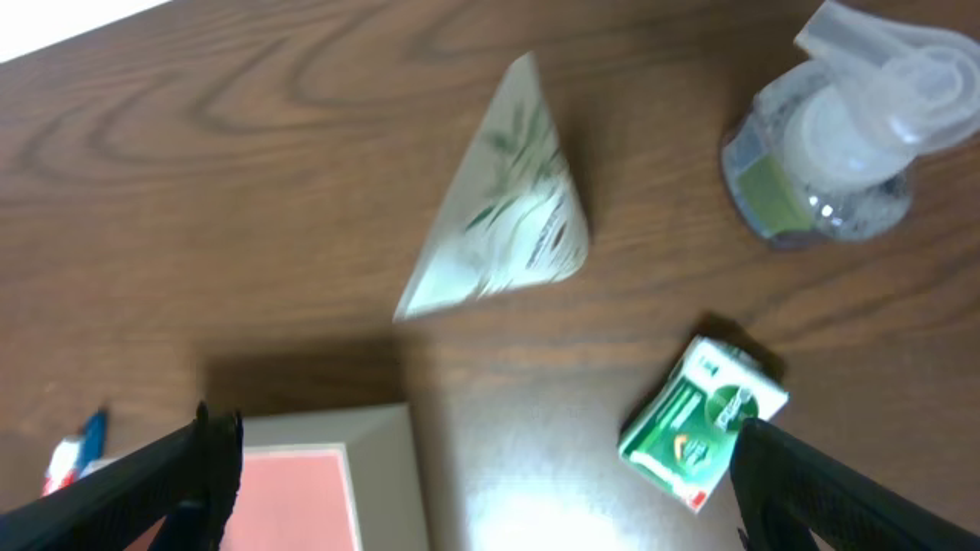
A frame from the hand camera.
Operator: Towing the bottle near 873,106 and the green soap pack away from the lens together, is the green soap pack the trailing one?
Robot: no
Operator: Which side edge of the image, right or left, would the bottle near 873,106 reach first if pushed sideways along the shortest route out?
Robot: right
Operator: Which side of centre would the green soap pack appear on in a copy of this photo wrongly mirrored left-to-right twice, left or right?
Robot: right
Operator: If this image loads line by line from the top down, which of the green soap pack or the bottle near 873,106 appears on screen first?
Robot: the bottle
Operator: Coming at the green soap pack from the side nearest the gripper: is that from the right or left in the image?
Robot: left
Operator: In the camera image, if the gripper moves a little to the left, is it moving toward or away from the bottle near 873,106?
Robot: away from
